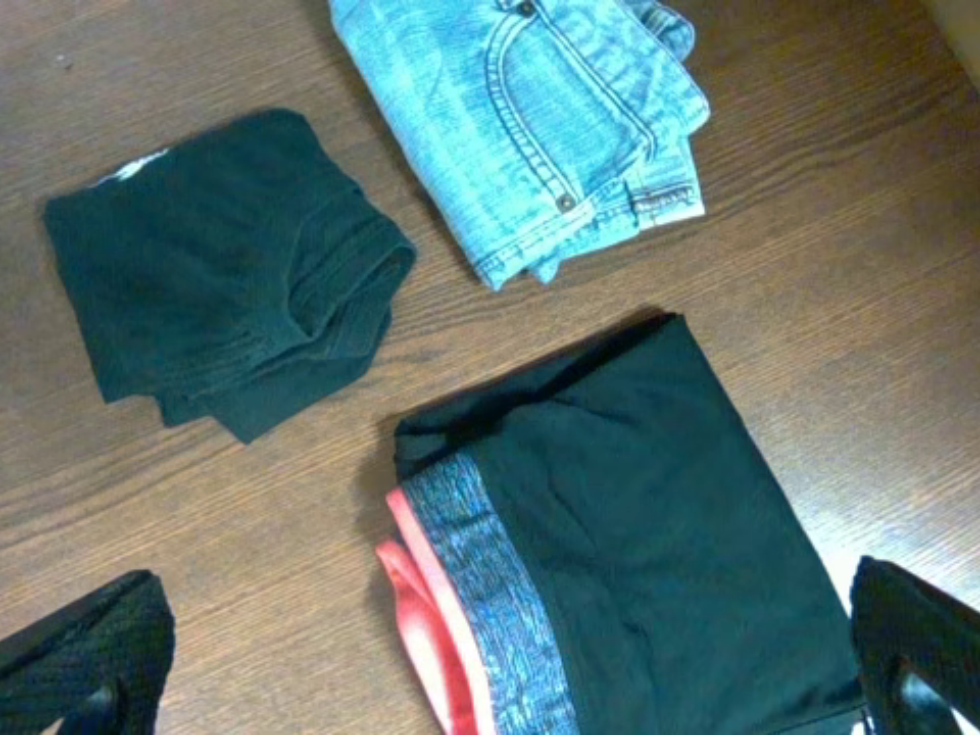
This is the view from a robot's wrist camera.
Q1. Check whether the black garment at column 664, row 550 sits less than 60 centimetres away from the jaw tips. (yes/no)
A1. yes

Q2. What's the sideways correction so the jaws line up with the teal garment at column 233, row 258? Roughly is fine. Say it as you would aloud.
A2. left: thirteen centimetres

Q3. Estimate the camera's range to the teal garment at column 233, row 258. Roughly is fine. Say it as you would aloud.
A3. thirty-four centimetres

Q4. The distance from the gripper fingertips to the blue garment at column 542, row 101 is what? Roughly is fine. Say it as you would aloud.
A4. thirty-one centimetres

